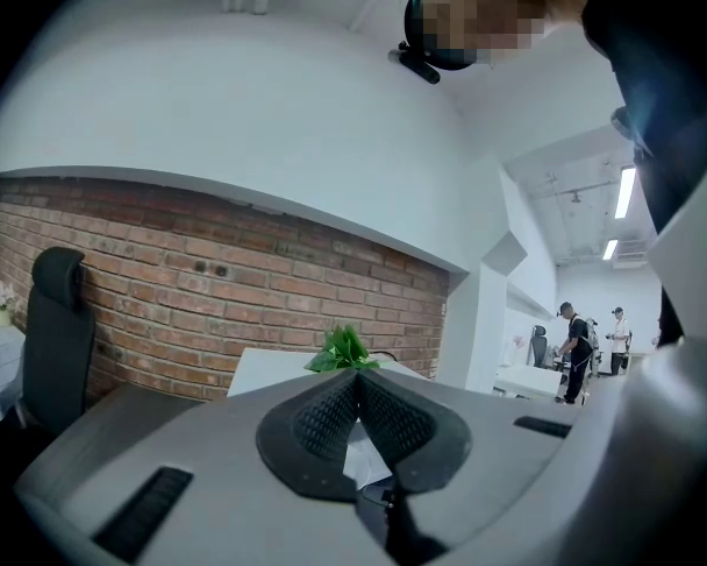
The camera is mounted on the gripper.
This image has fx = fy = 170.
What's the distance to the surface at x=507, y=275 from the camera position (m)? 0.927 m
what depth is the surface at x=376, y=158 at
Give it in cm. 56.9 cm
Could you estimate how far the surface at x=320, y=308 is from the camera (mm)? 598 mm
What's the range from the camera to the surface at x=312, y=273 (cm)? 59.1 cm
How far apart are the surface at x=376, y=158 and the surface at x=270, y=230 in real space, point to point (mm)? 457 mm
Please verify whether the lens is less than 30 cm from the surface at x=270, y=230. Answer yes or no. no
